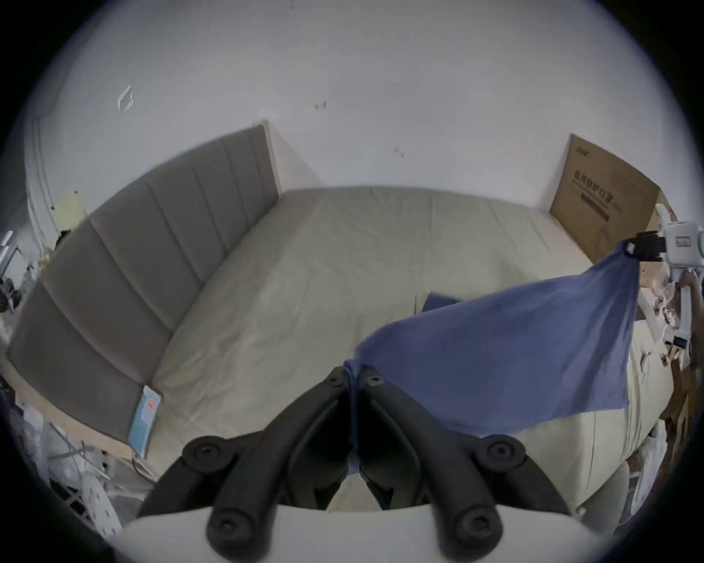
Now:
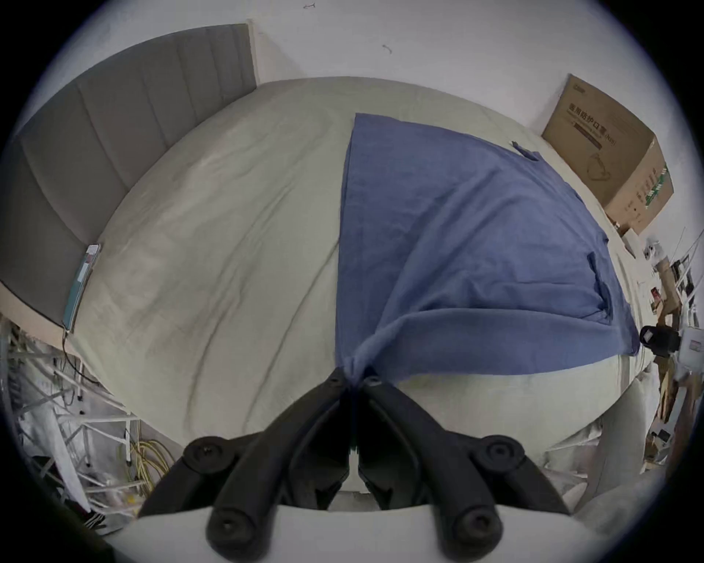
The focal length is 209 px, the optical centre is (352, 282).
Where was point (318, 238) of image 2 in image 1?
hidden
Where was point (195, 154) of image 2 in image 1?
[235, 323]
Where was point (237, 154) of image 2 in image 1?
[276, 343]
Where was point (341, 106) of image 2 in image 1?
[362, 265]
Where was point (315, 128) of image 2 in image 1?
[341, 315]
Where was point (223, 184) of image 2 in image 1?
[273, 386]
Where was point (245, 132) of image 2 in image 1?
[278, 304]
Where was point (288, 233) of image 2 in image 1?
hidden
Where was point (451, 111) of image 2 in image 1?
[464, 240]
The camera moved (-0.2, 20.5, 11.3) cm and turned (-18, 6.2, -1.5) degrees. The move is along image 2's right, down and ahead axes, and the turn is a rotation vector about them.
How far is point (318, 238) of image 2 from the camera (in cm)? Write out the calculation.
In image 1: hidden, so can't triangulate
Estimated depth ≈ 18.7 cm
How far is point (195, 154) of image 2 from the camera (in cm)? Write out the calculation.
In image 1: (235, 323)
Lens distortion: too large to triangulate
Estimated depth ≈ 27.9 cm
